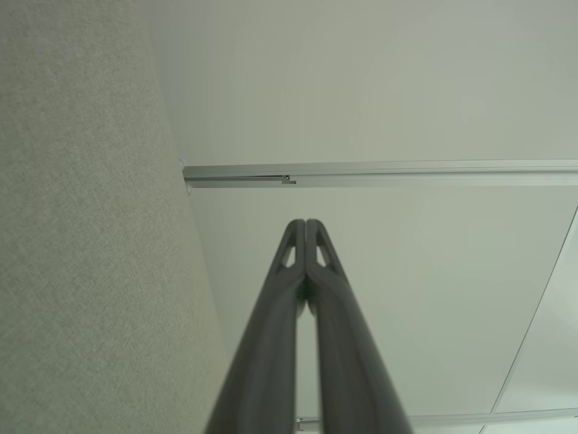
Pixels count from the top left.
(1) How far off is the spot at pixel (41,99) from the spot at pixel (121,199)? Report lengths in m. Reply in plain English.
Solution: Straight-line distance, the spot at pixel (121,199) to the spot at pixel (41,99): 0.092 meters.
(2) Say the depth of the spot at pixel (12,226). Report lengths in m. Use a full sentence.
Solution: From where the picture was taken, the spot at pixel (12,226) is about 0.160 meters away.
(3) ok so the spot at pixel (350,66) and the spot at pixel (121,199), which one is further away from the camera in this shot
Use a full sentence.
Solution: Checking the spot at pixel (350,66) against the spot at pixel (121,199), the farther from the camera turns out to be the spot at pixel (350,66).
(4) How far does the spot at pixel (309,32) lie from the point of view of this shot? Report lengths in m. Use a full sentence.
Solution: The z-distance from the camera to the spot at pixel (309,32) is 0.470 meters.
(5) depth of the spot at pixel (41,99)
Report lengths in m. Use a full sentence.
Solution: The spot at pixel (41,99) is at a depth of 0.177 meters.
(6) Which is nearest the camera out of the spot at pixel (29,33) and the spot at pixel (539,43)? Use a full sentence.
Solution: From the camera's viewpoint, the closer of the spot at pixel (29,33) and the spot at pixel (539,43) is the spot at pixel (29,33).
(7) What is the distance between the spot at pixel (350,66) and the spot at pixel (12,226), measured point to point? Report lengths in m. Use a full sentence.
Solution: The estimated distance from the spot at pixel (12,226) to the spot at pixel (350,66) is 0.483 meters.
